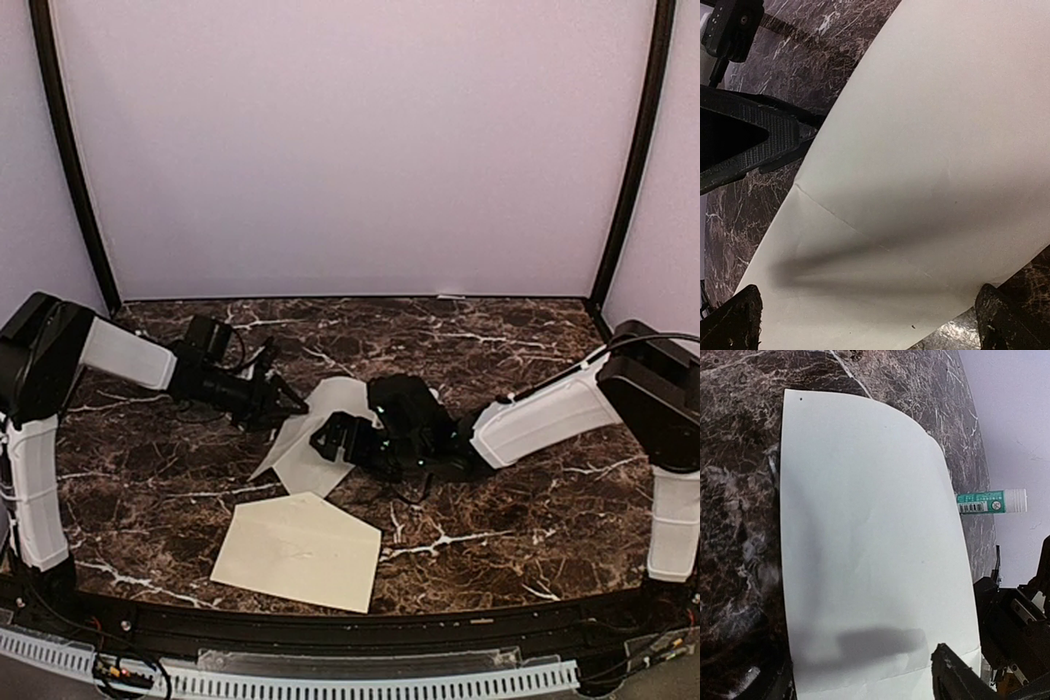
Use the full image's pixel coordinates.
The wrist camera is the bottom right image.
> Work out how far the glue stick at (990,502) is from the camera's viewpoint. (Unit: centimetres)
23.4
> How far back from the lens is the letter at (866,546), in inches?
5.3
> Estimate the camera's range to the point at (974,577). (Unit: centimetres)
39.6
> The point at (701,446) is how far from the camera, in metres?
0.066
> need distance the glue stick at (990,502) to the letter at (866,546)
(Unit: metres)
0.161
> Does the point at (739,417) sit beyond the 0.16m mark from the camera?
No.
